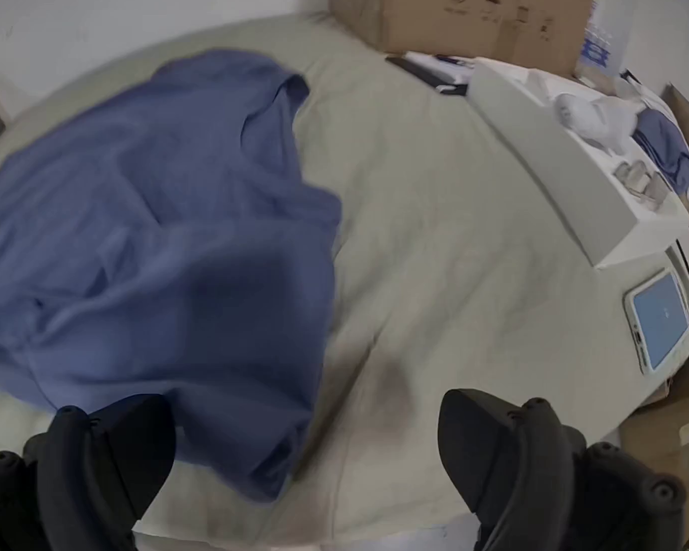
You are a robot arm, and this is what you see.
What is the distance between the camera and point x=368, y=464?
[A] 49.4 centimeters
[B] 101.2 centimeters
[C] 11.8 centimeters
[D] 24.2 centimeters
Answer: C
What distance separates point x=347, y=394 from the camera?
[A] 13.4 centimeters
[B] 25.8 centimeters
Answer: A
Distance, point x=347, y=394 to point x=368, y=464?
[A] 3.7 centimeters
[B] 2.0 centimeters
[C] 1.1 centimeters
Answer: A
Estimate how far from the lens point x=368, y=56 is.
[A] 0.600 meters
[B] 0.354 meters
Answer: B
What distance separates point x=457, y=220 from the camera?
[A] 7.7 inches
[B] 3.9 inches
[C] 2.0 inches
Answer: A
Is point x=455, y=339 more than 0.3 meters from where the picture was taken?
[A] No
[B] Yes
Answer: A
